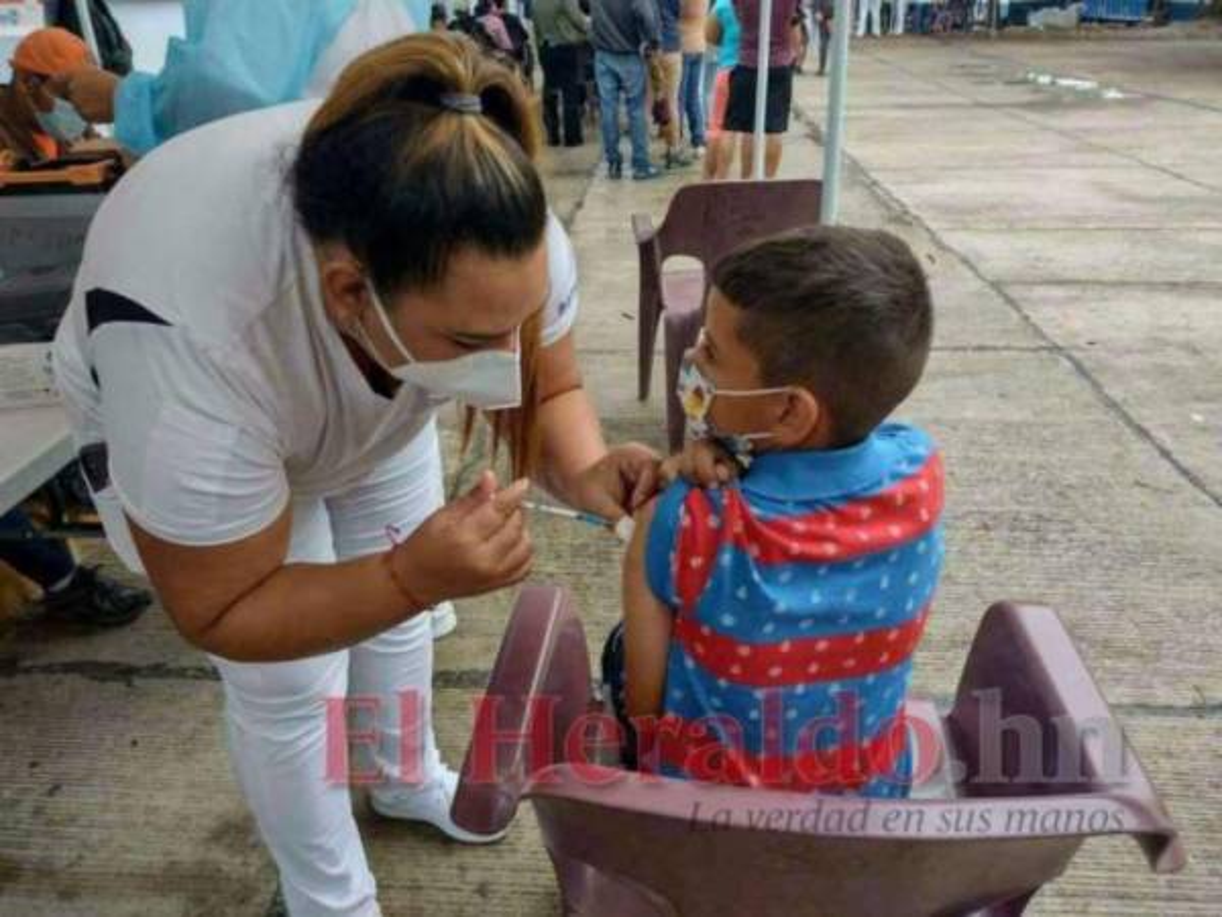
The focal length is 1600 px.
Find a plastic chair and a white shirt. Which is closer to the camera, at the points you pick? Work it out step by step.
Plastic chair: pixel (705, 243), depth ≈ 413.2 cm
White shirt: pixel (227, 343), depth ≈ 165.9 cm
Depths: 165.9 < 413.2
Closer: white shirt
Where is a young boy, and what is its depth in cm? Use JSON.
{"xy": [793, 530], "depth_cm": 170.1}
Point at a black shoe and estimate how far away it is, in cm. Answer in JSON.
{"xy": [96, 600], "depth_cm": 316.9}
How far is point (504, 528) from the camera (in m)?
1.702
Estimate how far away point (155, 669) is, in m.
3.013
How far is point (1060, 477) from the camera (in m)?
3.742
